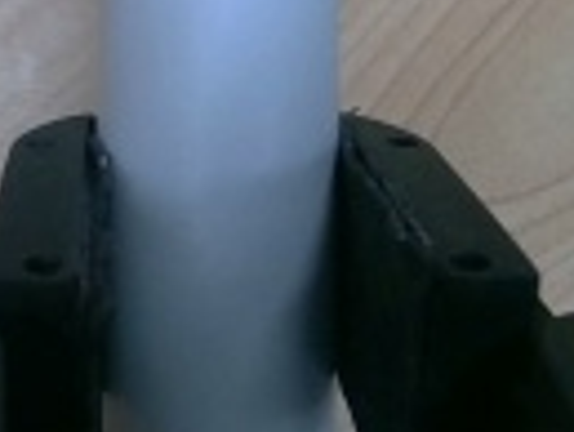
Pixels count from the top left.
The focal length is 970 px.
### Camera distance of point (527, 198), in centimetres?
15.3

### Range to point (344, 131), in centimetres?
10.4

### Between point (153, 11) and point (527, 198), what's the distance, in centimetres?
8.0

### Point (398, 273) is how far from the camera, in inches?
3.3

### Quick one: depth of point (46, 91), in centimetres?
13.5

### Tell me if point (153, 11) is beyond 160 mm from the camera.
no

